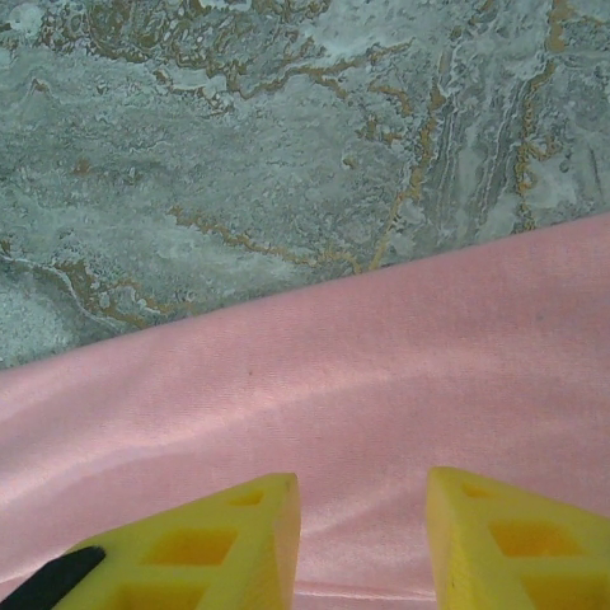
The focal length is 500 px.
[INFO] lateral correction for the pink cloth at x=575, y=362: right
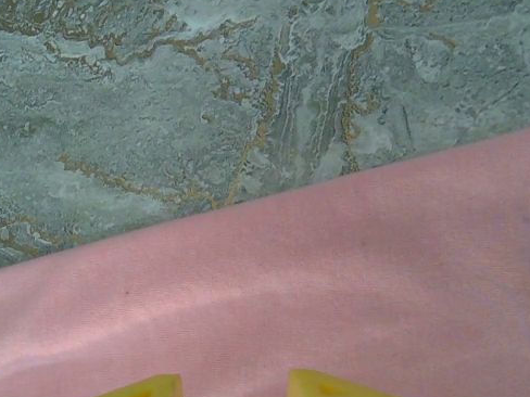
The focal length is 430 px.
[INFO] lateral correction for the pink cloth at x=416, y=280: right
